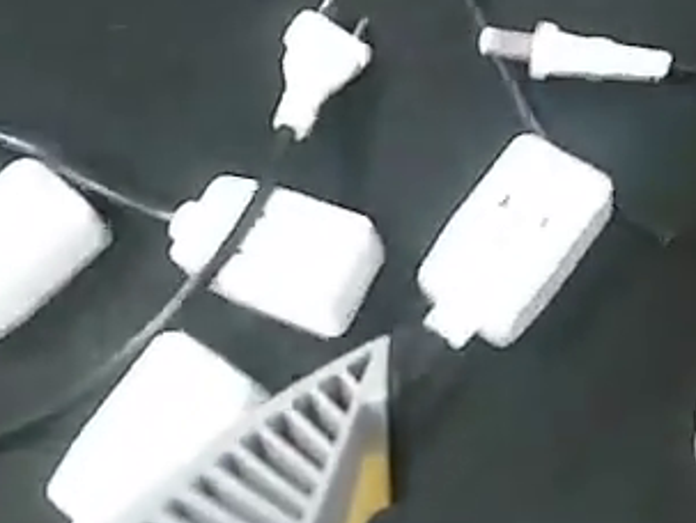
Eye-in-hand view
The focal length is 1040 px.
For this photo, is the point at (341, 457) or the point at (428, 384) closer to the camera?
point at (341, 457)
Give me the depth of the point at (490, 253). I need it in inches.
10.3
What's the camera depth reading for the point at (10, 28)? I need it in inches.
13.8
